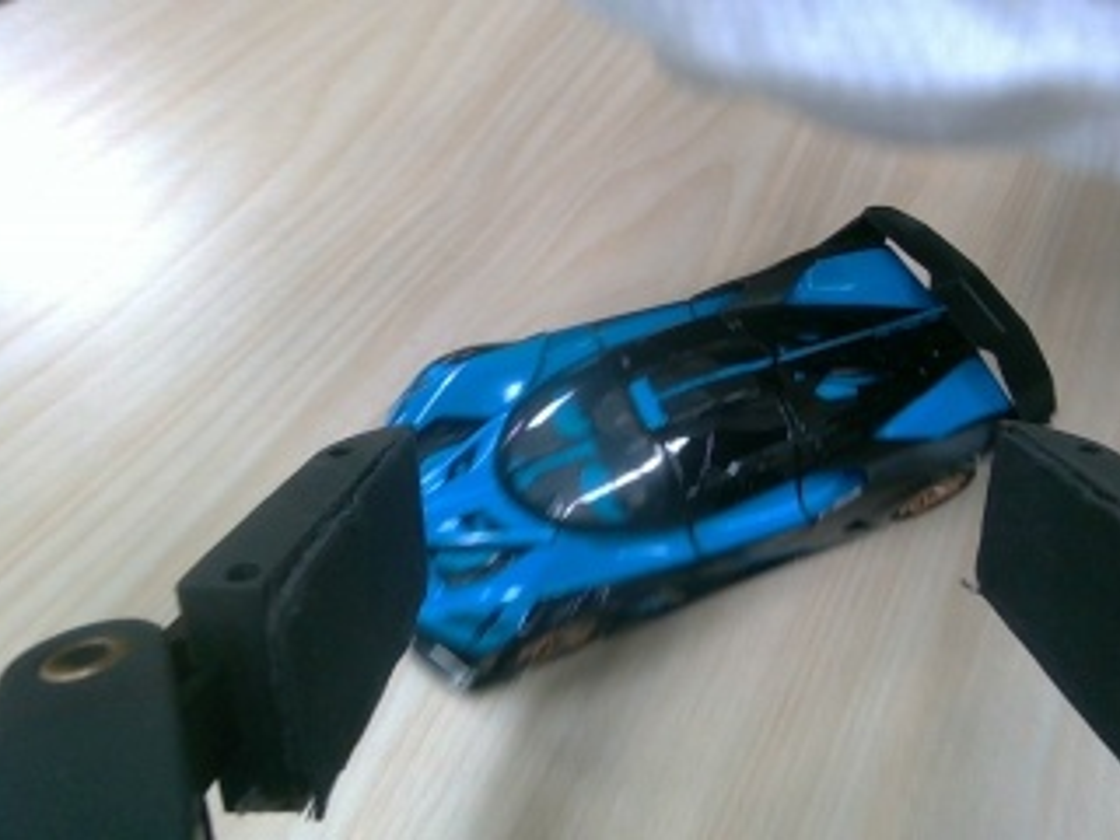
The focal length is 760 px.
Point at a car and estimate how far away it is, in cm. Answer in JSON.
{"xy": [670, 446], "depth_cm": 15.1}
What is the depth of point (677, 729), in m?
0.153
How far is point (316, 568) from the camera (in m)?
0.067
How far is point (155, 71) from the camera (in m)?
0.249
